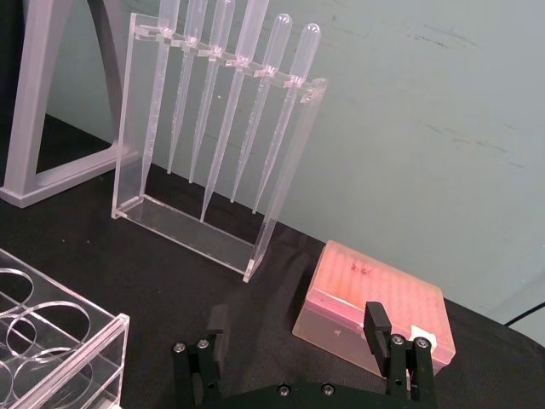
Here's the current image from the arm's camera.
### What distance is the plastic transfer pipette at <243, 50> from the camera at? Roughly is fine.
about 0.25 meters

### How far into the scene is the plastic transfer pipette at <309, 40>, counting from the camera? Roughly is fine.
about 0.23 meters

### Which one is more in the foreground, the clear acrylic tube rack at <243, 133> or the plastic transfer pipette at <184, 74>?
the plastic transfer pipette

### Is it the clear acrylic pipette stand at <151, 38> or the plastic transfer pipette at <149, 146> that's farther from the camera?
the plastic transfer pipette

